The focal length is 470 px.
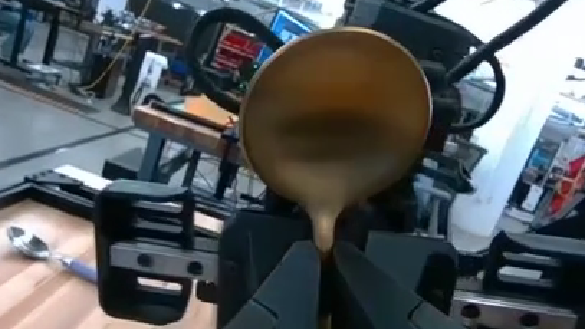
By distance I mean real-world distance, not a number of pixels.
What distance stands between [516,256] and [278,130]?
116 mm

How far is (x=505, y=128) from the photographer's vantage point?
4928 millimetres

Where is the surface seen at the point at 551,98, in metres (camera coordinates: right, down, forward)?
(2.660, -0.677, 4.834)

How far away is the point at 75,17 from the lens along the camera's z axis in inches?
199.07

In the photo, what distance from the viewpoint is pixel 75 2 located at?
196.32 inches

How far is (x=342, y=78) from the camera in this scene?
4.08 inches

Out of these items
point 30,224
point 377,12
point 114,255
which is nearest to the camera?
point 114,255

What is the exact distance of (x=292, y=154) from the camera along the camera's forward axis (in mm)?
104

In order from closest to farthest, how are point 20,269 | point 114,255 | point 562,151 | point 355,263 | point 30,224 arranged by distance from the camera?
point 355,263
point 114,255
point 20,269
point 30,224
point 562,151

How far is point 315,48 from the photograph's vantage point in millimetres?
102

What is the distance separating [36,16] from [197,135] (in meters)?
4.495

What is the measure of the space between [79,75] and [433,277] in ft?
18.899

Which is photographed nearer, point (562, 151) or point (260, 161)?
point (260, 161)

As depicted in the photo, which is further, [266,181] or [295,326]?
[266,181]

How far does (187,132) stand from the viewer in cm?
171.8

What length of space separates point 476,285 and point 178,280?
4.64 inches

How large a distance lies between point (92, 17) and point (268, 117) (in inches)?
219.82

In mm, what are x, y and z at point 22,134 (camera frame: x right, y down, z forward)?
(-2172, -242, 3699)

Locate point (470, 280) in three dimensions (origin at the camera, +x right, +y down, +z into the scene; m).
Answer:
(0.066, 0.043, 0.172)

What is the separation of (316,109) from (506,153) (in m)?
5.345

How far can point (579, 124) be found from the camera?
5.084 m

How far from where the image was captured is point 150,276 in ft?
0.613

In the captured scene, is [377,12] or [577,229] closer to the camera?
[377,12]
